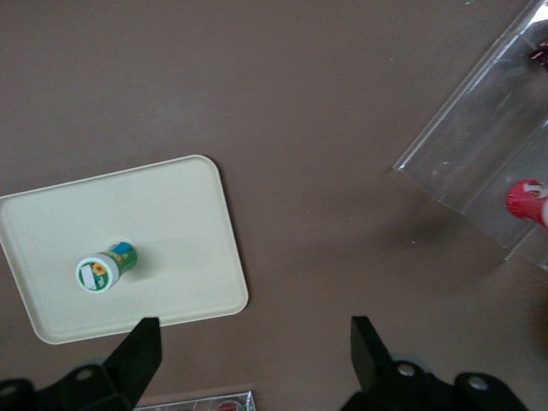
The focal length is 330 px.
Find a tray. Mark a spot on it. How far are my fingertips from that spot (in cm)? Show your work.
Where the fingertips would meet: pixel (257, 319), depth ~ 15.5 cm
Tray: pixel (171, 222), depth ~ 52.9 cm
Ahead = object depth - fingertip depth = 52.9 - 15.5 = 37.4 cm
Right of the fingertips ~ -16.1 cm
Down from the fingertips ~ -2.7 cm
Distance = sqrt(ahead**2 + right**2 + down**2) = sqrt(37.4**2 + (-16.1)**2 + (-2.7)**2) = 40.8 cm
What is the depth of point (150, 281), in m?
0.551
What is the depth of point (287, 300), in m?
0.550
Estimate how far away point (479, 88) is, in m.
0.472
